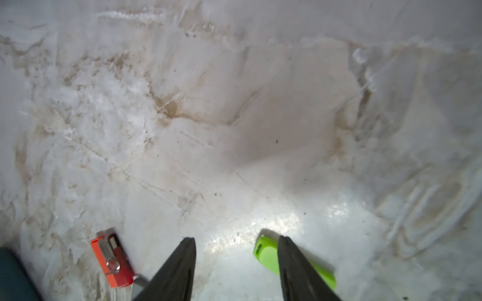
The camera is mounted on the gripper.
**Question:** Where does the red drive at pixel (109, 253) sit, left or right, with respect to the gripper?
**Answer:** left

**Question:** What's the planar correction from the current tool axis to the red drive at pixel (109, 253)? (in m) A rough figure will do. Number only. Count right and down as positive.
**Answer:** -0.14, 0.08

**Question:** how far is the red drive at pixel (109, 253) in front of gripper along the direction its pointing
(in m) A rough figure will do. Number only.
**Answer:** 0.05

